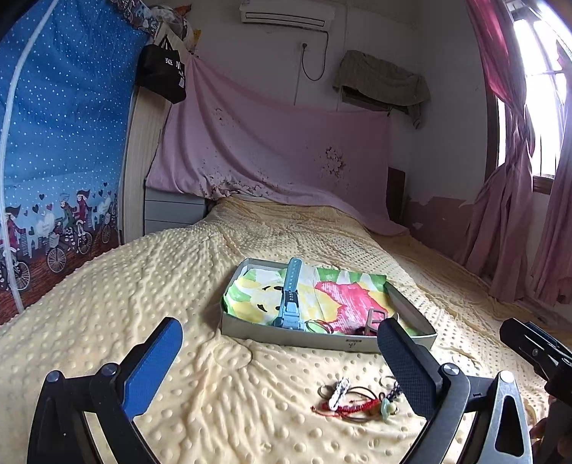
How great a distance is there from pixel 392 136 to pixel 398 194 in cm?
49.6

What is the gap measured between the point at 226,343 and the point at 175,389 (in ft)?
0.327

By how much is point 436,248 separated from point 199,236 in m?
1.421

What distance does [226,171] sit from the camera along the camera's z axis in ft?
4.621

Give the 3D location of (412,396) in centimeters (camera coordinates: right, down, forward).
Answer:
(4.7, 5.9, 6.0)

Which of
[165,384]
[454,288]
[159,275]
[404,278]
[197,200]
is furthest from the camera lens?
[197,200]

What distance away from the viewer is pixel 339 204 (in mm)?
1367

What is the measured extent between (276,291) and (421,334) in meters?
0.289

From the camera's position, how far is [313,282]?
1.660 ft

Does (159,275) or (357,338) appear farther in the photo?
(159,275)

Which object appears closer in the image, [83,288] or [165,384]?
[165,384]

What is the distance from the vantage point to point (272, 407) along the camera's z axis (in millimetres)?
176

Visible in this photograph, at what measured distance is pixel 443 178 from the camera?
1.327 meters

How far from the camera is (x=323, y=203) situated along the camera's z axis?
1359 mm

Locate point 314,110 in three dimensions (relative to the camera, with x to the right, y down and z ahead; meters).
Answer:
(0.227, -0.957, 1.656)

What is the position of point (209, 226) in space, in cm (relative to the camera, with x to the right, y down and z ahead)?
(-26.8, -2.2, 79.2)

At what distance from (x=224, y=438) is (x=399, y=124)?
2159 millimetres

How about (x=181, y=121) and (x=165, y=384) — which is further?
(x=181, y=121)

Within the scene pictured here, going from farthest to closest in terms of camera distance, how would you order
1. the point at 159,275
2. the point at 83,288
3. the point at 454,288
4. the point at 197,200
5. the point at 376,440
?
the point at 197,200
the point at 454,288
the point at 159,275
the point at 83,288
the point at 376,440

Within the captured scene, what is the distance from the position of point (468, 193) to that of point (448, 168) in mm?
291

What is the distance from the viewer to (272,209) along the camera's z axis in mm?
1323

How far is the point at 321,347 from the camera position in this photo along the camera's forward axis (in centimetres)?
28.5

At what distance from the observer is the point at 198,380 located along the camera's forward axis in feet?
0.633
